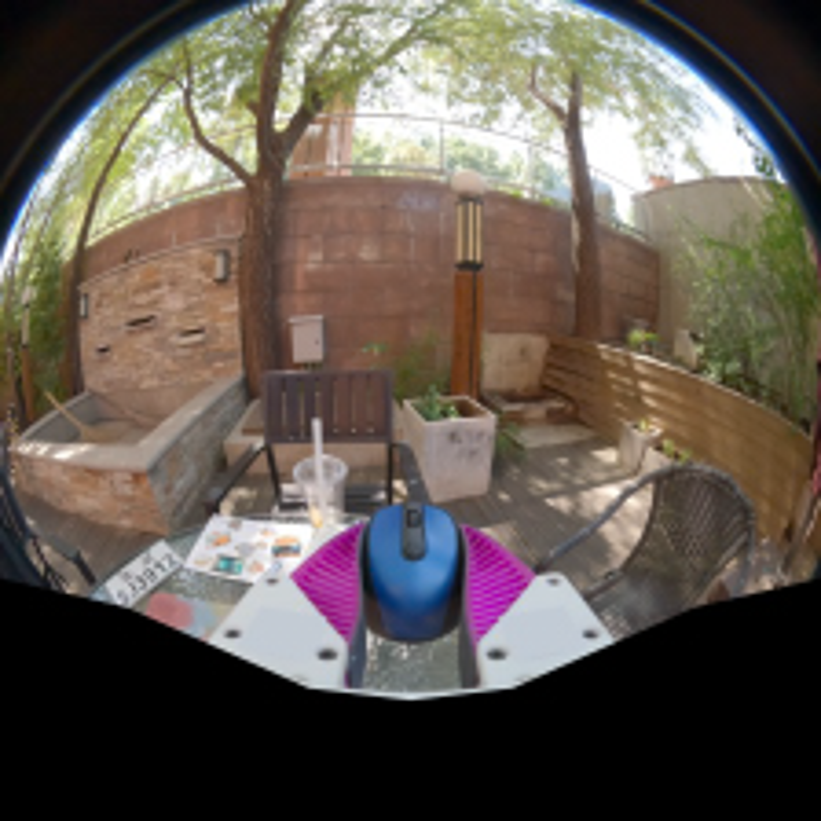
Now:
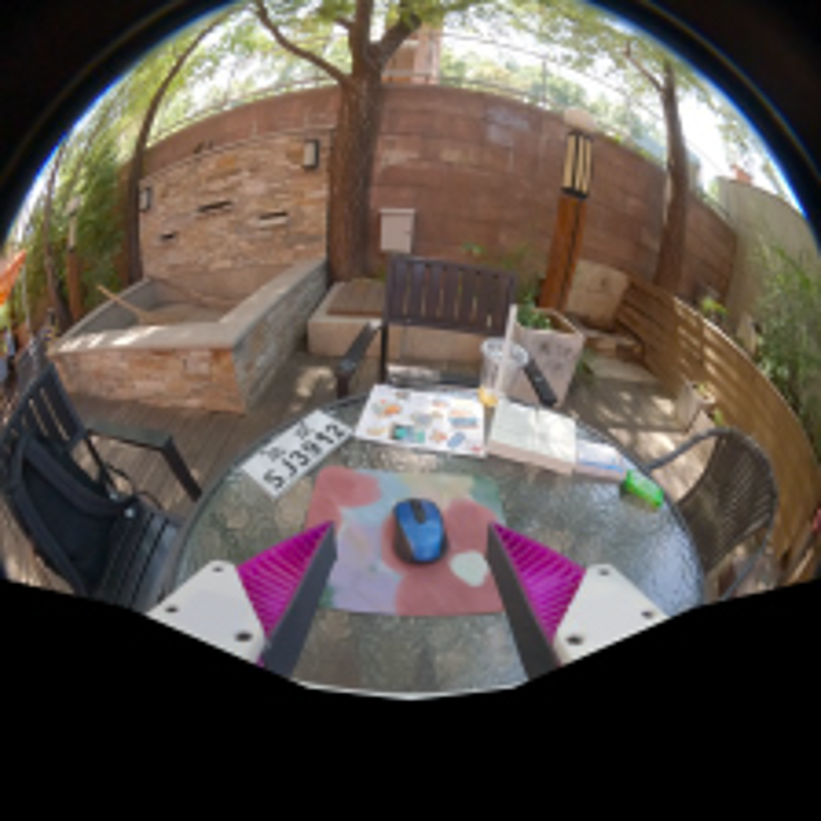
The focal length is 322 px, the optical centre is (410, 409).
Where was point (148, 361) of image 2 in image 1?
[83, 478]
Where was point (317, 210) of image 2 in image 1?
[230, 326]
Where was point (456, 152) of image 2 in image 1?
[358, 247]
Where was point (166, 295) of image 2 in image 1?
[105, 411]
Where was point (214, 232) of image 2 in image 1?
[141, 349]
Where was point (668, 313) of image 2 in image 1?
[594, 361]
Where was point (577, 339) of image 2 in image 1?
[488, 420]
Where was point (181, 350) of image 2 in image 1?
[107, 471]
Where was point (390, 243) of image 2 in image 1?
[302, 354]
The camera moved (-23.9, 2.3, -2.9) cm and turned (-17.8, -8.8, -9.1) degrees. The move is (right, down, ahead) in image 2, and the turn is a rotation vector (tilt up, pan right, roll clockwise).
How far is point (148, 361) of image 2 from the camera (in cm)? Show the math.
Match in image 1: (83, 478)
Lens distortion: too large to triangulate
Estimated depth ~ 136.8 cm
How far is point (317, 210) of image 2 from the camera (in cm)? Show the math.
Match in image 1: (230, 326)
Lens distortion: too large to triangulate
Estimated depth ~ 250.1 cm
